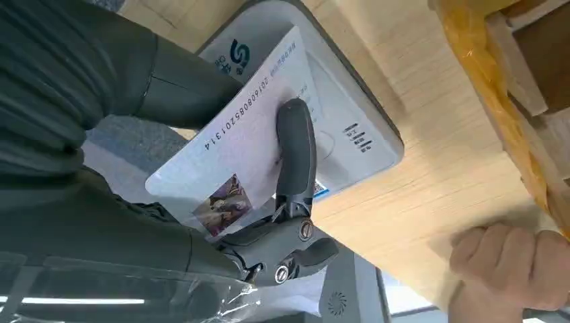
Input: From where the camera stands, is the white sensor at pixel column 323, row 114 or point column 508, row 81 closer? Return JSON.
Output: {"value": "point column 508, row 81"}
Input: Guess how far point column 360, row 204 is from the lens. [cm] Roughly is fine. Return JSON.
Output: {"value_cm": 27}
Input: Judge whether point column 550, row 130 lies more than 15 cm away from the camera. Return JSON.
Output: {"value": false}
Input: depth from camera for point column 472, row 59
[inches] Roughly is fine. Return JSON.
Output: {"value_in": 4}
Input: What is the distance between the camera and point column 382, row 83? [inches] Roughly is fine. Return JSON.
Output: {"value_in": 7}
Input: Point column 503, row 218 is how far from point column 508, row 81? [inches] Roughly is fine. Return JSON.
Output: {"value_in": 10}
